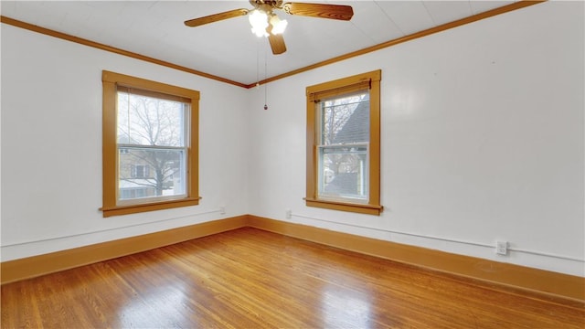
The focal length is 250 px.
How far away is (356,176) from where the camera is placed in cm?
335

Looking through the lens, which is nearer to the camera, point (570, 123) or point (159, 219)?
point (570, 123)

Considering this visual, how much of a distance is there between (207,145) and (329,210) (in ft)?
7.09

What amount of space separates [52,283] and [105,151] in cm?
142

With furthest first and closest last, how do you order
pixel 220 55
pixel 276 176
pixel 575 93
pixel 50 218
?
1. pixel 276 176
2. pixel 220 55
3. pixel 50 218
4. pixel 575 93

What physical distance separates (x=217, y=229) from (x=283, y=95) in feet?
8.01

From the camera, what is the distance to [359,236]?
10.6 ft

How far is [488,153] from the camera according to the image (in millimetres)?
2412

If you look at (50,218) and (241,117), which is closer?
(50,218)

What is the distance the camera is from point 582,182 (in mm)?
2033

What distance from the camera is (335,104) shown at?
3564 millimetres

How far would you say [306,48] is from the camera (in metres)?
3.15

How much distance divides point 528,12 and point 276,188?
3.51 meters

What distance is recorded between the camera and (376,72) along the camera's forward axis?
10.1 feet

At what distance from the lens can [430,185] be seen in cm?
274

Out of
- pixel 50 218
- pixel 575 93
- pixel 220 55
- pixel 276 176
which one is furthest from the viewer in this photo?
pixel 276 176

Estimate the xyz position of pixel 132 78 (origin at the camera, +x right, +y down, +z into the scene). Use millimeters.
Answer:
(-2029, -1093, 3205)

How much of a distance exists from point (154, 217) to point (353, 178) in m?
2.75

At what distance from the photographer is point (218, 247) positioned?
11.3 ft

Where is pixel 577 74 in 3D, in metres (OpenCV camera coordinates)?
(2.30, -0.73, 2.04)

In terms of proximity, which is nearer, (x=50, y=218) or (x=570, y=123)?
(x=570, y=123)

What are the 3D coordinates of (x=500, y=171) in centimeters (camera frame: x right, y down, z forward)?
(193, 6, 236)

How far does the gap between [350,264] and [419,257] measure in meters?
0.74
